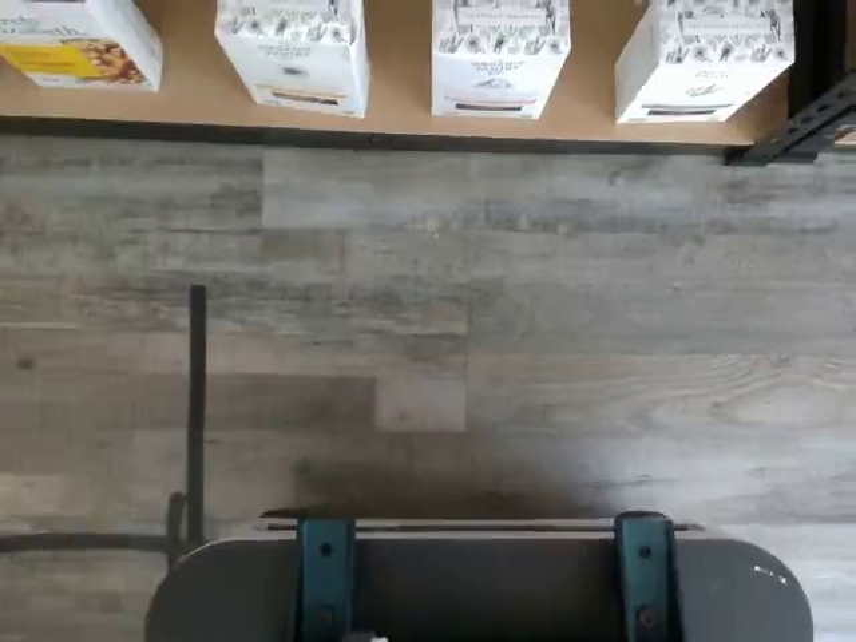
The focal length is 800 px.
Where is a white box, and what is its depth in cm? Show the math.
Pixel: (498, 50)
Edges: (432, 59), (565, 59)
Span in pixels = 565 - 432 = 133 px
True span ≈ 11.9 cm
Depth = focal length * true span / span in pixels = 800 * 11.9 / 133 = 71.6 cm
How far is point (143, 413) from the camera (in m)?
0.939
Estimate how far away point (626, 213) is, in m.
0.963
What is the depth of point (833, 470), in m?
0.948
